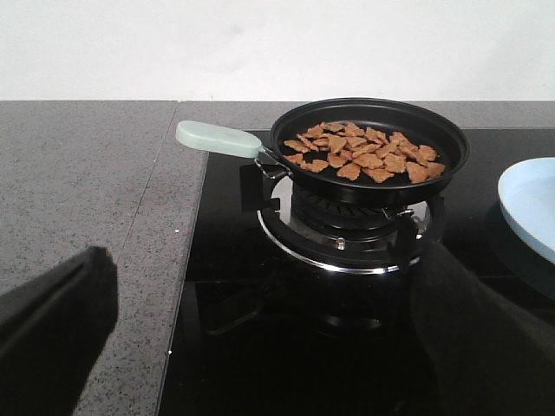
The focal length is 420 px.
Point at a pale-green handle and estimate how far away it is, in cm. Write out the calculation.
Location: (195, 134)
Opposite edges: (176, 131), (260, 147)
Span in the image = √((260 - 176)² + (147 - 131)²) = 86 px
True span ≈ 6.3 cm
Depth = focal length · true span / span in the image = 420 · 6.3 / 86 = 30.8 cm
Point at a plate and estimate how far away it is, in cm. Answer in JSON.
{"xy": [526, 184], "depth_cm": 43.2}
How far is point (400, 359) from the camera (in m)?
0.289
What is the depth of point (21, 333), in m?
0.059
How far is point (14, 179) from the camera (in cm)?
46.5
